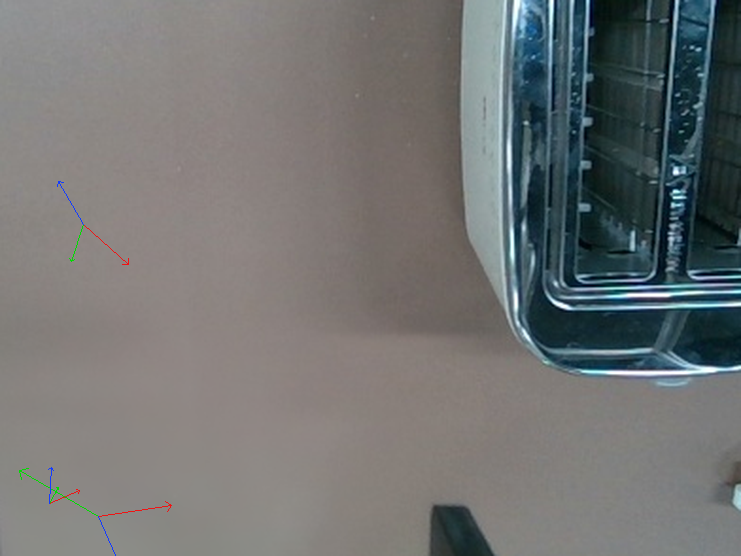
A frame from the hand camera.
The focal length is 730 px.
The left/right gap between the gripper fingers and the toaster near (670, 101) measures 19.3 centimeters to the right.
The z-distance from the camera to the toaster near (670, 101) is 32.7 centimeters.
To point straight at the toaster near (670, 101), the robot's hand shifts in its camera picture up.
